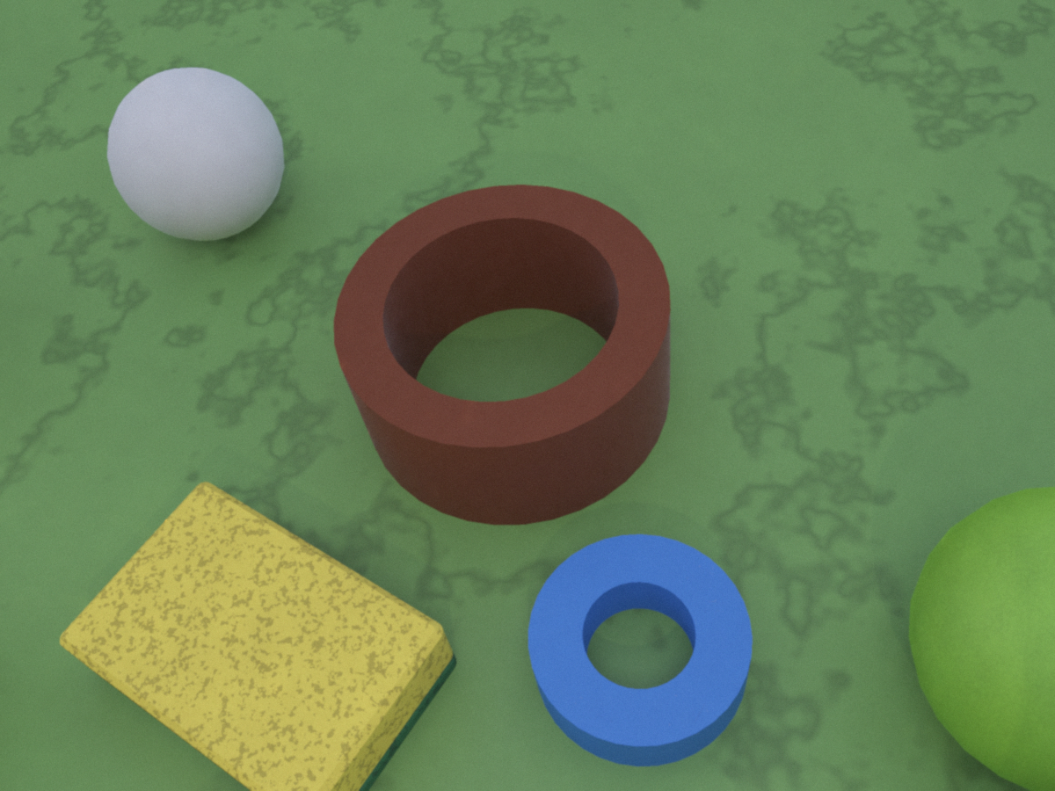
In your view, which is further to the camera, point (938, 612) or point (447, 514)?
point (447, 514)

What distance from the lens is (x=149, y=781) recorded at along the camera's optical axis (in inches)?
12.06

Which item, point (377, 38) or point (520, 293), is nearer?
point (520, 293)

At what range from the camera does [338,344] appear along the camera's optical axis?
13.05 inches

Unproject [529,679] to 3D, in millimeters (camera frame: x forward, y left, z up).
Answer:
(312, -1, -85)

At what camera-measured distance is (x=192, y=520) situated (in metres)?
0.32

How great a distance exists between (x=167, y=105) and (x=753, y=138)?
232 millimetres

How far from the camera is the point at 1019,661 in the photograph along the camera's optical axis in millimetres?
238

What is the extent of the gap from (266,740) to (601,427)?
12.8 cm

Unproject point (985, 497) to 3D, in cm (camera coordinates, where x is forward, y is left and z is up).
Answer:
(33.0, -14.4, -3.2)

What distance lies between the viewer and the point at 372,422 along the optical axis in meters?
0.33

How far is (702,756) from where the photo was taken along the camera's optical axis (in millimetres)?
294

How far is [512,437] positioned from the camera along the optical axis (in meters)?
0.30

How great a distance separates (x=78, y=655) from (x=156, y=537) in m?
0.04

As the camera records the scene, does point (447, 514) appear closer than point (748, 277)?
Yes

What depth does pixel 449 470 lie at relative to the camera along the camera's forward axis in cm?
31.9

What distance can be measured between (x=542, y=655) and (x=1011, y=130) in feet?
0.95
